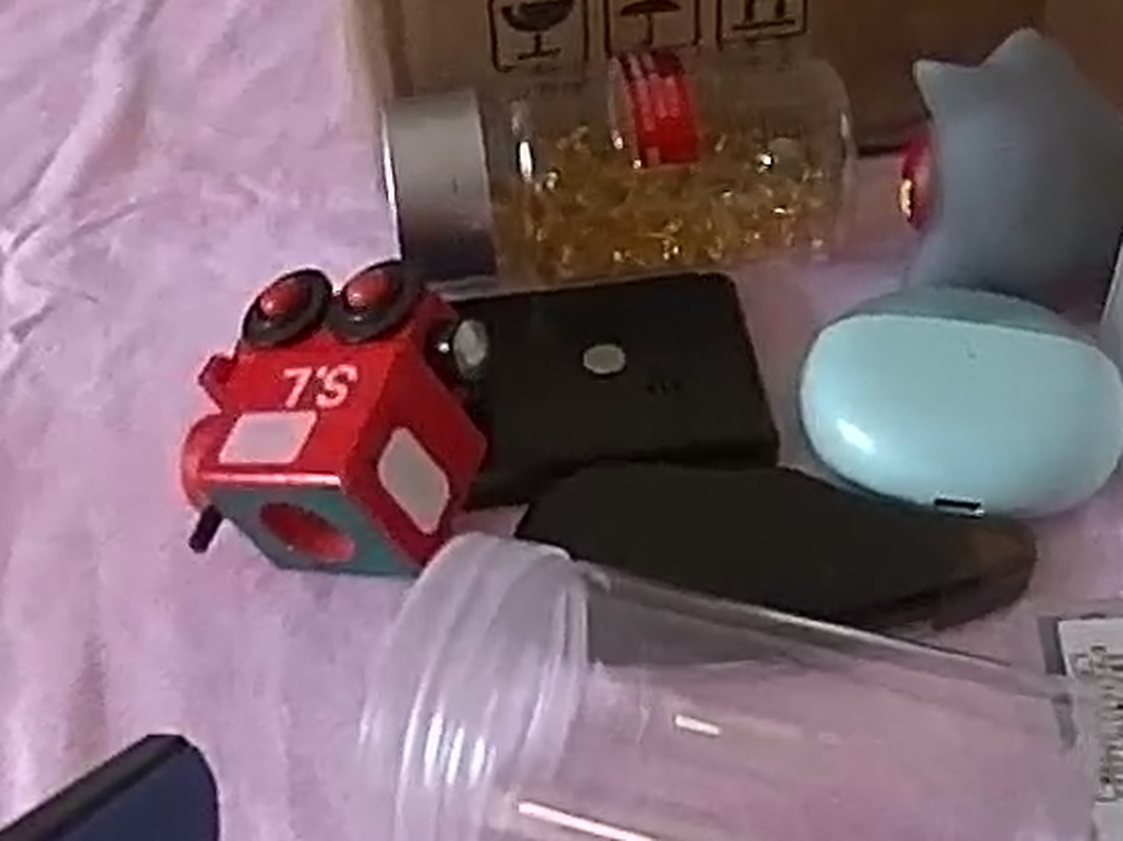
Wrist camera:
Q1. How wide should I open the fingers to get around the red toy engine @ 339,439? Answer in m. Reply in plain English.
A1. Edge to edge, the red toy engine @ 339,439 spans 0.046 m.

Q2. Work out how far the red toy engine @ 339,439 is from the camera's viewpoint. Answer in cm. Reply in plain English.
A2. From the lens, the red toy engine @ 339,439 is about 23.0 cm away.

